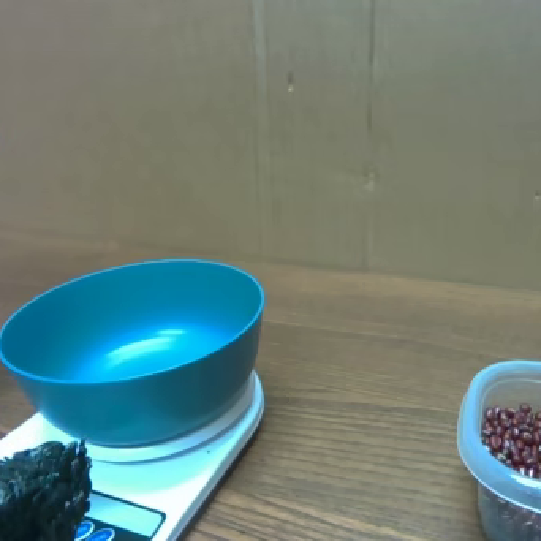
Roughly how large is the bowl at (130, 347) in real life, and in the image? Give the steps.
Actual size ≈ 13.4 cm
Opposite edges: (20, 383), (259, 324)
Size in the image = √((259 - 20)² + (383 - 324)²) = 246 px
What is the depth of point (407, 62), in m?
0.56
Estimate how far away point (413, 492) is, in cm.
33.2
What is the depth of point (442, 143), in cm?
57.7
